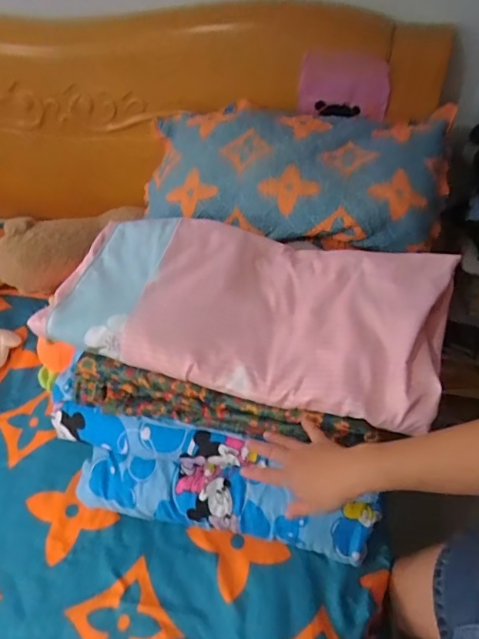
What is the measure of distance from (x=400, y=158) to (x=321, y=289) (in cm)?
42.5

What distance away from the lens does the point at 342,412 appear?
607mm

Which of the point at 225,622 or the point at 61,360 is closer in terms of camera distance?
the point at 225,622

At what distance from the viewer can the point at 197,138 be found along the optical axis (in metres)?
0.98

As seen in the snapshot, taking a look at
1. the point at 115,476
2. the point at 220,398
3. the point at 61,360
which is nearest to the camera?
the point at 220,398

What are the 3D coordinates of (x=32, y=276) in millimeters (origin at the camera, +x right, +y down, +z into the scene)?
(-489, -103, 1085)

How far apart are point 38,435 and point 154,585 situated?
0.39m

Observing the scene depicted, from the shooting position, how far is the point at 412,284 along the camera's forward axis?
2.274 feet

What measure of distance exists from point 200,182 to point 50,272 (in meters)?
0.43

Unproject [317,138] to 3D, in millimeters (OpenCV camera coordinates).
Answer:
(163, -379, 959)

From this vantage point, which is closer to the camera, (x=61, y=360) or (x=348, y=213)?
(x=348, y=213)

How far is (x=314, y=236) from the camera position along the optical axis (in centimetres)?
86.0

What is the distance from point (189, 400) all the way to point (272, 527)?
0.25 meters

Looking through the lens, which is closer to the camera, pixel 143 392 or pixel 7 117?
pixel 143 392

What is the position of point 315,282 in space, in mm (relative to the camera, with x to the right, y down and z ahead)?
(122, -60, 740)

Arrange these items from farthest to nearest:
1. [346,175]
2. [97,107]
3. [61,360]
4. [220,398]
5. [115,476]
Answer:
[97,107] → [61,360] → [346,175] → [115,476] → [220,398]

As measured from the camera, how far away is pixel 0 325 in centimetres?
118.9

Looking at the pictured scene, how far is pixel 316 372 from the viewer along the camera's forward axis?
0.64m

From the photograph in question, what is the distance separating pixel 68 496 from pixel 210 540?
28.4cm

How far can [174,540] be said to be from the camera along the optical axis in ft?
2.65

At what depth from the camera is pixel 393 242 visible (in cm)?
85.7

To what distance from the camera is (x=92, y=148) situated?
4.089 ft

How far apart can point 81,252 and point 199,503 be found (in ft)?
2.14
